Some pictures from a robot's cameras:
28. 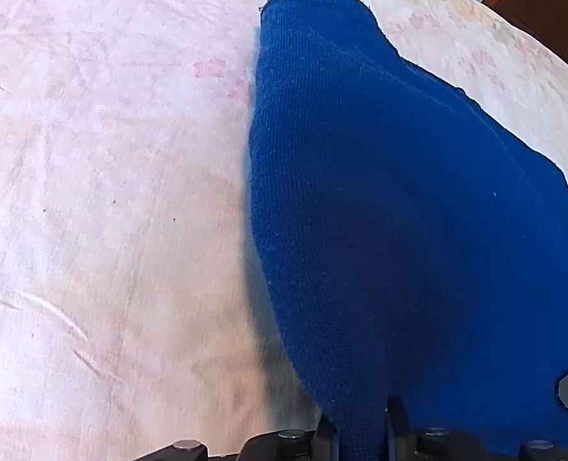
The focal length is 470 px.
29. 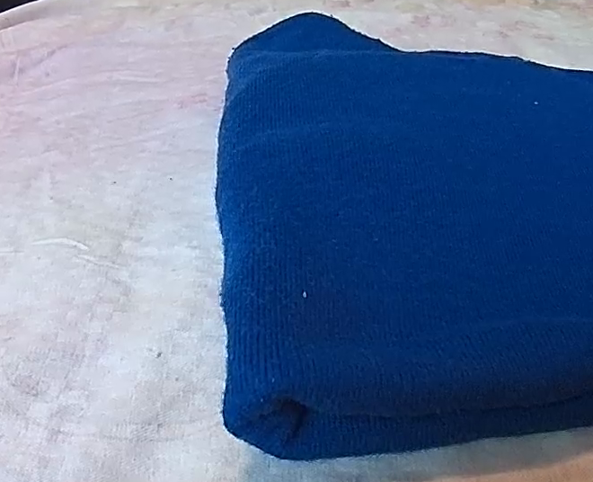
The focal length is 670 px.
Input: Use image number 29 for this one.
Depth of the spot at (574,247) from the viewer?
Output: 18.7 cm
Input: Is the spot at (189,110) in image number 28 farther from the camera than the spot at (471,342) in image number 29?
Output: yes
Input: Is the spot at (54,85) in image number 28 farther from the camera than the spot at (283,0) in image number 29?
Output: no
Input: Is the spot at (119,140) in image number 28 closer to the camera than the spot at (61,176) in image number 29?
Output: yes
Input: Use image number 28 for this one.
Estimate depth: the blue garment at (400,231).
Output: 19.3 cm
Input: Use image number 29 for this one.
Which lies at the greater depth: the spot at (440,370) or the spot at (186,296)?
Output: the spot at (186,296)
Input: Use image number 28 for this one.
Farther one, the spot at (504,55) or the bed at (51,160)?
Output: the spot at (504,55)
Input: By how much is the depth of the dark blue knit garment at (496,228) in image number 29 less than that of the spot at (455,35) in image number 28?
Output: 23.6 cm
